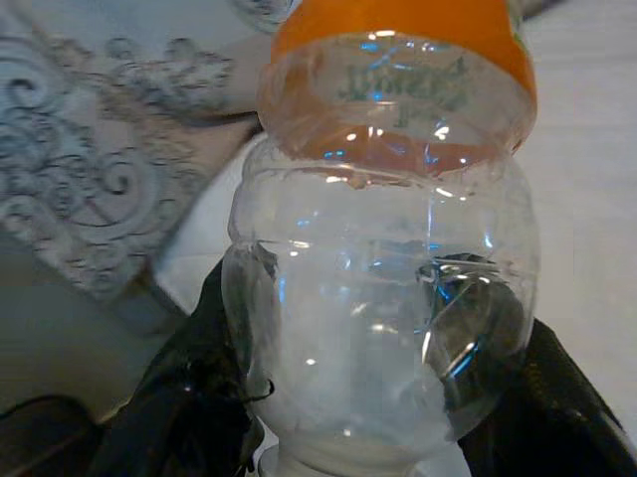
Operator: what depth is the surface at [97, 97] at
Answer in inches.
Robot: 11.7 in from the camera.
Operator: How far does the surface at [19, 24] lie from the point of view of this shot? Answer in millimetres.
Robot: Looks like 279 mm.
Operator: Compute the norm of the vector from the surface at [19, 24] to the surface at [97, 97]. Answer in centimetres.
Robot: roughly 6.4 cm
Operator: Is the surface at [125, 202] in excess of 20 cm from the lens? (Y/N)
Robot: Y
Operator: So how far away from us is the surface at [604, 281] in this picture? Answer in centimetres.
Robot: Looks like 22.7 cm.
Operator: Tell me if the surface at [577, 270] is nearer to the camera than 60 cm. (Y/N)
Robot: Y
